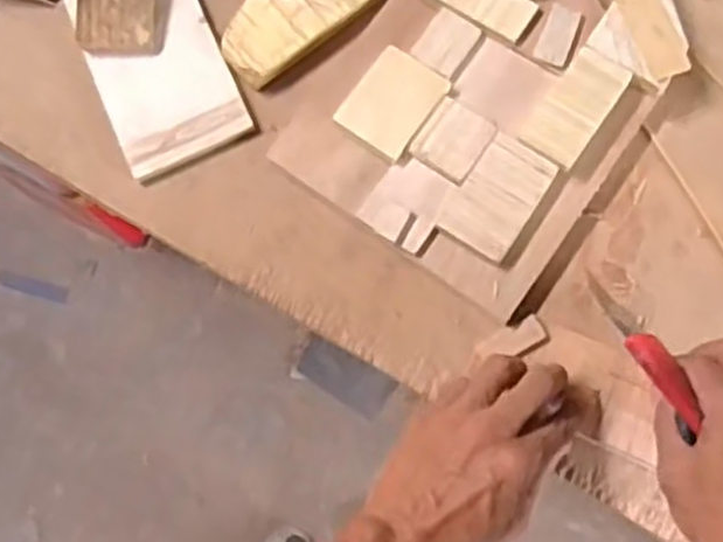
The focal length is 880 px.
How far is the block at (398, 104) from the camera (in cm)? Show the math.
Endpoints: (421, 62), (362, 141)
True size ≈ 6.5 cm
Apparent size = sqrt((421 - 362)^2 + (141 - 62)^2) = 99 px
Depth = focal length * true size / apparent size = 880 * 6.5 / 99 = 57.8 cm
